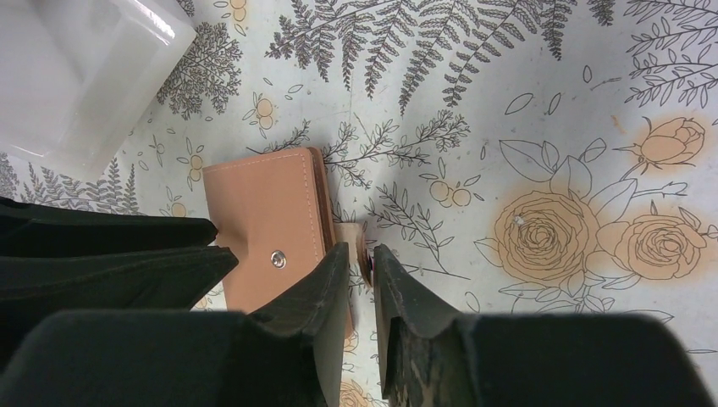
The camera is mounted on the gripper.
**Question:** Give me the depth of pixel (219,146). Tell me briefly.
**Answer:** The distance from the camera to pixel (219,146) is 21.6 centimetres.

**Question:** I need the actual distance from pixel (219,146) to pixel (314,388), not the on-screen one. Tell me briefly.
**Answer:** From pixel (219,146) to pixel (314,388) it is 18.3 centimetres.

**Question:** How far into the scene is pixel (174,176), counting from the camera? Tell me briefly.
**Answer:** In camera coordinates, pixel (174,176) has a depth of 23.4 centimetres.

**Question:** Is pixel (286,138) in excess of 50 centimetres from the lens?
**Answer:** no

